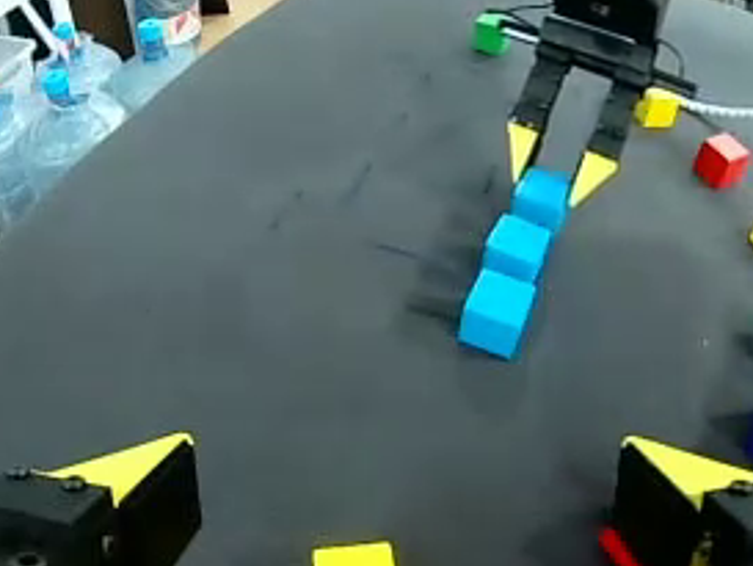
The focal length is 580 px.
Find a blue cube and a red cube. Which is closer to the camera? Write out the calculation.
Blue cube: at (497, 310), depth ≈ 28.4 cm
Red cube: at (724, 158), depth ≈ 39.0 cm
Compare the depths: 28.4 < 39.0
Answer: blue cube
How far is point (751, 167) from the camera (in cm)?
43.2
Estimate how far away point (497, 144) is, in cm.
43.1
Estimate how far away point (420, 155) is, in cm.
41.7
